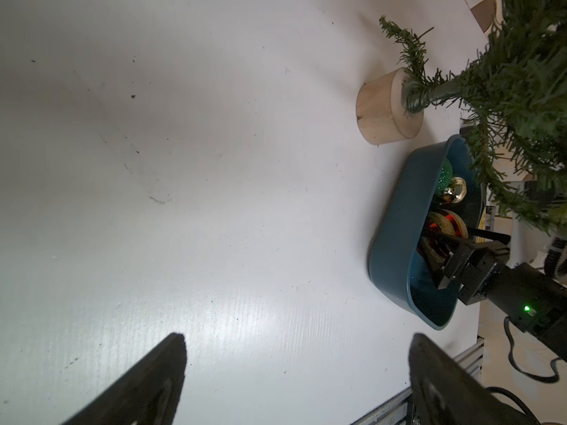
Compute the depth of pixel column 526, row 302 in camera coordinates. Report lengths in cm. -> Its depth is about 24.1cm.
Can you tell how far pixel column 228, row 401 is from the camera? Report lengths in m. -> I'd say 0.221m.
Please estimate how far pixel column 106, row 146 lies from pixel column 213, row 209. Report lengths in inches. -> It's about 3.2in.
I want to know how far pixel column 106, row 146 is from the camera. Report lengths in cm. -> 16.5cm.
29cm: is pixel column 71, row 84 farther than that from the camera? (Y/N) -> N
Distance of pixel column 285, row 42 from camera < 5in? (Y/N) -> N
